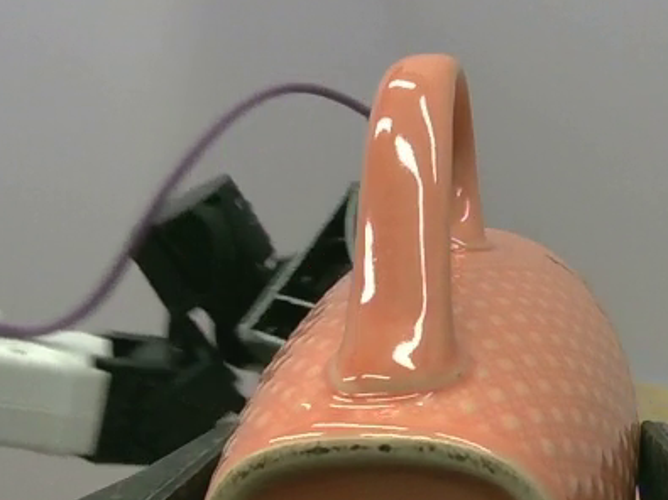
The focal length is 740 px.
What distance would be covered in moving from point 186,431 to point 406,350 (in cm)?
33.3

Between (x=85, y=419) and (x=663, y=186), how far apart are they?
586 millimetres

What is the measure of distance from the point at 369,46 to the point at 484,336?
2.920ft

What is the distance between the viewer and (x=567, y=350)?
0.393ft

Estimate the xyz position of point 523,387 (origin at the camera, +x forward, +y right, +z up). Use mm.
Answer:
(106, 28, -21)

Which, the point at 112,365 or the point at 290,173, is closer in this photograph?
the point at 112,365

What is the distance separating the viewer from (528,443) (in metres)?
0.097

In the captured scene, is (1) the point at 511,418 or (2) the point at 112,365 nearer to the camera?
(1) the point at 511,418

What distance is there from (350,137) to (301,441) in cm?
87.5

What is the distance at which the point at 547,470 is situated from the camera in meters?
0.096

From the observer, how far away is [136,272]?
32.39 inches

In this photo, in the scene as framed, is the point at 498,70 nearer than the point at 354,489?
No

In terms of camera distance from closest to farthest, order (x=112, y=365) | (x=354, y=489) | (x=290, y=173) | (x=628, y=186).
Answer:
(x=354, y=489), (x=112, y=365), (x=628, y=186), (x=290, y=173)

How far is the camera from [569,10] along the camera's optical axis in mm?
734

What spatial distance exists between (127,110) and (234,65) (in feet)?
0.436

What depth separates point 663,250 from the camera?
751 mm

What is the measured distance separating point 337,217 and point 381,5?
2.228 ft

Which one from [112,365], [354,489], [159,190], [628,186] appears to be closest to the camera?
[354,489]

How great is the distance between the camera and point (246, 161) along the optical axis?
2.900 feet

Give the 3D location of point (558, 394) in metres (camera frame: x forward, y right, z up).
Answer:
(0.109, 0.035, -0.022)

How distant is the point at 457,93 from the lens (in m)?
0.130

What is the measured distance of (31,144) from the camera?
2.516ft

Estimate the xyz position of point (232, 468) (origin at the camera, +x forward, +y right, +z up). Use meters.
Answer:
(0.101, -0.013, -0.029)
